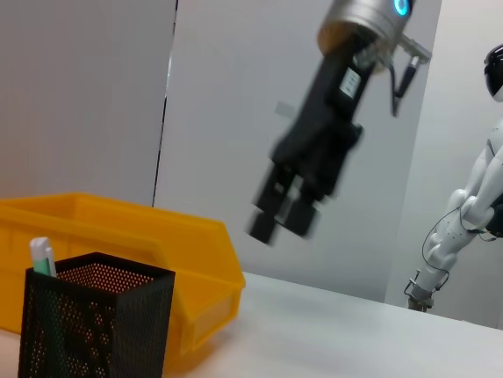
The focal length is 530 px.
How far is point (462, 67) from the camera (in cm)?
231.5
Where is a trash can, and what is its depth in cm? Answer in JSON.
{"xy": [132, 238], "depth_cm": 44.1}
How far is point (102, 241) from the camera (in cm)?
45.3
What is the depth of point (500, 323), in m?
2.072
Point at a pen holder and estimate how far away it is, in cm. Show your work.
Pixel: (97, 352)
Opposite edges: (21, 334), (165, 345)
Size in pixels = √((165 - 21)² + (345 - 334)²) = 144 px
True size ≈ 9.7 cm
Depth = focal length × true size / size in pixels = 530 × 9.7 / 144 = 35.7 cm
